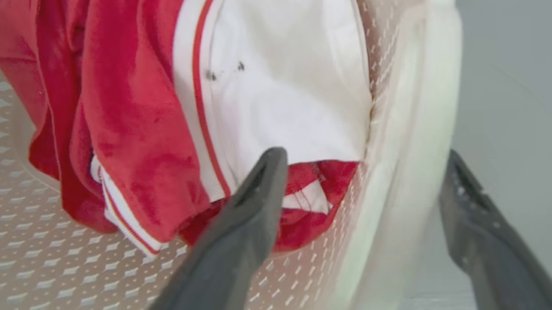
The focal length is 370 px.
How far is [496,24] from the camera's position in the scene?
23.5 cm

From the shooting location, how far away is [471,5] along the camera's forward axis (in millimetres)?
239

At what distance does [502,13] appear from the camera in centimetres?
23.4

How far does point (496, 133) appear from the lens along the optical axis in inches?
9.32

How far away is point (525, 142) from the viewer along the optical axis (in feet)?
0.759

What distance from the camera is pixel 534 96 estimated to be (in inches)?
9.03

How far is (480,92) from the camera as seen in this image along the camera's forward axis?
0.786ft

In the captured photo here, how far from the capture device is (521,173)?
23.2cm

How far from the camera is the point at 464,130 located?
0.243 metres

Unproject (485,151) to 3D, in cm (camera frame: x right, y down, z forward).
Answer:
(14.7, -0.2, 23.9)
